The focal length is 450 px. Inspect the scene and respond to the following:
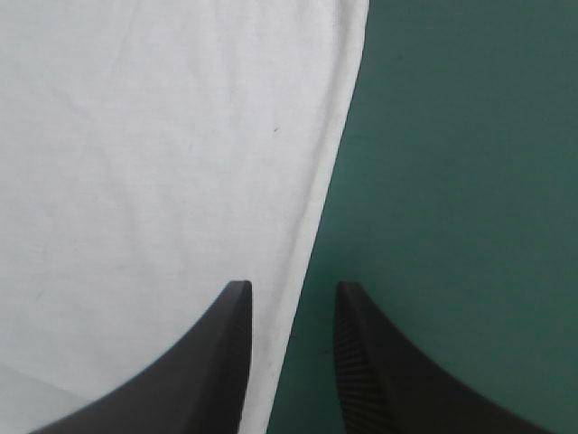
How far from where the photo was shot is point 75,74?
28.7 cm

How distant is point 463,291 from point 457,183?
0.061m

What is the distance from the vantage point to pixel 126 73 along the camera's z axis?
0.283 m

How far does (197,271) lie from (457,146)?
0.167 m

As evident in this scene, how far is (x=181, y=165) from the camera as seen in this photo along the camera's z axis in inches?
10.57

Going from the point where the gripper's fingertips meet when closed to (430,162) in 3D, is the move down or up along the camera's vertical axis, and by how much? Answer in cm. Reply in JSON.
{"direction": "up", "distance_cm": 5.2}

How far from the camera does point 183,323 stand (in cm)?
25.5

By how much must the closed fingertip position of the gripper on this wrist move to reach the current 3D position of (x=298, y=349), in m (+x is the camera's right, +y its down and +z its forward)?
(0.005, 0.054, 0.128)

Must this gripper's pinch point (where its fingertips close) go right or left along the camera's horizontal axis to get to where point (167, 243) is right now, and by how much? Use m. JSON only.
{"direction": "left", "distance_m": 0.072}

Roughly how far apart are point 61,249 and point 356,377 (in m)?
0.229

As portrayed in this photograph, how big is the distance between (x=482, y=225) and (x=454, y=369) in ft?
0.261

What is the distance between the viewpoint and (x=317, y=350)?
249 millimetres

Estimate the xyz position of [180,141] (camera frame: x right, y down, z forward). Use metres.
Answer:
(-0.065, -0.033, 0.270)

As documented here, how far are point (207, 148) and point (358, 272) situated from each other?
0.374ft

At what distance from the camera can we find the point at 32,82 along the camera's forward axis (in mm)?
289

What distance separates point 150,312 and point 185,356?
7.47 inches

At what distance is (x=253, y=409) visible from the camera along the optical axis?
24.6 cm

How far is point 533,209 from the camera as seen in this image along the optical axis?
251 mm

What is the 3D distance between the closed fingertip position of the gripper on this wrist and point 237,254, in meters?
0.135

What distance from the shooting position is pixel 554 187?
0.252 m

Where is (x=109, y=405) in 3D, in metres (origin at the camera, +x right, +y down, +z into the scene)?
(-0.026, 0.030, 0.065)

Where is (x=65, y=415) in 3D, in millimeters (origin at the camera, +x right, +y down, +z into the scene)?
(-126, 124, 255)
